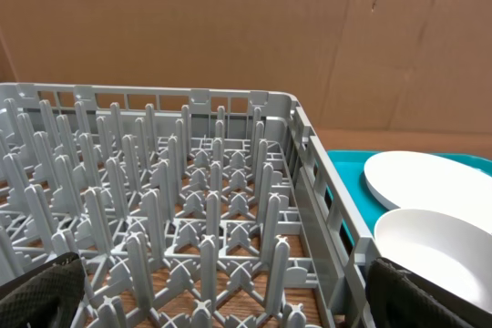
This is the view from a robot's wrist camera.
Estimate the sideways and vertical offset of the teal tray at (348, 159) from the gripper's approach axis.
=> right: 197 millimeters and down: 132 millimeters
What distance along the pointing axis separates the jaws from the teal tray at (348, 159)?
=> 364 millimeters
